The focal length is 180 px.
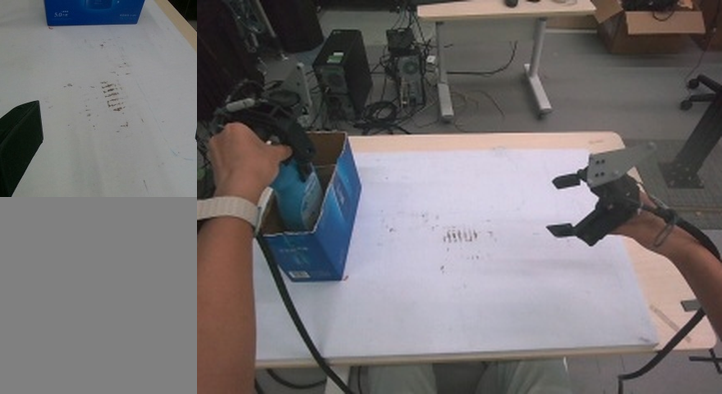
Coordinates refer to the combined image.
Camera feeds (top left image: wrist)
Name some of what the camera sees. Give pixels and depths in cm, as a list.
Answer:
- box [93,11]: 44.2 cm

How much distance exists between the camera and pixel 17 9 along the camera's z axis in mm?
476

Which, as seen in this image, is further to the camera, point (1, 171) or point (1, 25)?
point (1, 25)

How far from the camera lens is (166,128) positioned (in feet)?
1.032

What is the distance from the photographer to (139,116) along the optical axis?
0.324 metres

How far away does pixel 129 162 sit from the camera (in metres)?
0.272

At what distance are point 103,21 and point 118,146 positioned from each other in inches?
13.26

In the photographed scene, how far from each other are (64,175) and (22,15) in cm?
41.2

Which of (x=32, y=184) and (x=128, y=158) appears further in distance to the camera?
(x=128, y=158)

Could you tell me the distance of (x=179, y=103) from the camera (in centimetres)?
35.2

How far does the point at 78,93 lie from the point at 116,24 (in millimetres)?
259

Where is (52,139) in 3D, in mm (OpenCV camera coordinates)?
(-73, 64, 281)

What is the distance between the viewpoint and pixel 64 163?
0.859 ft

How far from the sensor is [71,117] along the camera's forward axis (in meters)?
0.307

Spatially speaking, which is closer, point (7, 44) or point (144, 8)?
point (7, 44)

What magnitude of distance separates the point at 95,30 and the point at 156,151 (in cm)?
32.8

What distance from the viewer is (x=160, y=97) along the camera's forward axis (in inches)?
13.98

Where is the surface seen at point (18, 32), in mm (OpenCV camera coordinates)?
(-188, -155, 421)
